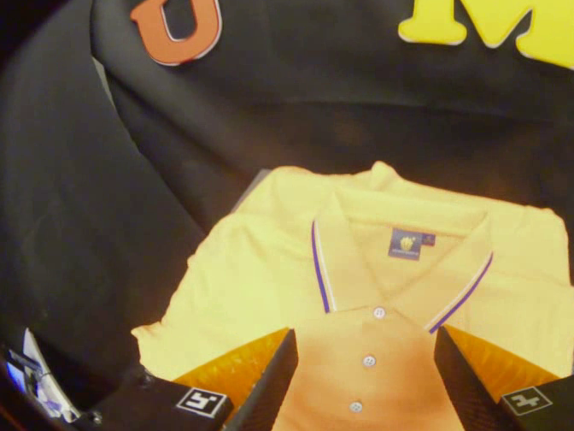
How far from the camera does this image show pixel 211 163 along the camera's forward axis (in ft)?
2.783

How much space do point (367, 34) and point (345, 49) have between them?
0.058m

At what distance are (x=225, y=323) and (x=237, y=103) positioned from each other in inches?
23.86

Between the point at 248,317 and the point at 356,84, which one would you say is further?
the point at 356,84

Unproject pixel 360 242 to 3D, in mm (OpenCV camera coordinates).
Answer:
(60, 26, 220)

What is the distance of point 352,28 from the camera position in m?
0.398

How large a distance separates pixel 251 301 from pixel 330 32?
534 mm

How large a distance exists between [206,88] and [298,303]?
2.139 ft

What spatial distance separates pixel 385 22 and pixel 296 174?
388 millimetres

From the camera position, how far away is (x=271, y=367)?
10.7 centimetres

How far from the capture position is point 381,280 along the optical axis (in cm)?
19.4

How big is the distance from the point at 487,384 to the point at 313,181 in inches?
10.47

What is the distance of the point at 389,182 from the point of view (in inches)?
10.44

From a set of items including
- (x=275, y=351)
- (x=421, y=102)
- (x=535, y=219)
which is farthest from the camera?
(x=421, y=102)

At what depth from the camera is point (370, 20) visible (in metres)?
0.370

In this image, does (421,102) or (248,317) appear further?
(421,102)

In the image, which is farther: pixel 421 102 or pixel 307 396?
pixel 421 102

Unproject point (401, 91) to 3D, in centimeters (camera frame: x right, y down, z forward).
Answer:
(21.7, -30.2, 48.1)

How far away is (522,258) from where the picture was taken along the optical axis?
169mm

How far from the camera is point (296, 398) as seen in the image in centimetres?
15.2

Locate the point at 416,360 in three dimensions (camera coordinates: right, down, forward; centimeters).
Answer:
(8.1, 11.5, 14.8)

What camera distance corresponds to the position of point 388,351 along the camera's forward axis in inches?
6.27

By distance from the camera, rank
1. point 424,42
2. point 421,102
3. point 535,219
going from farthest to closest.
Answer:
point 421,102
point 424,42
point 535,219
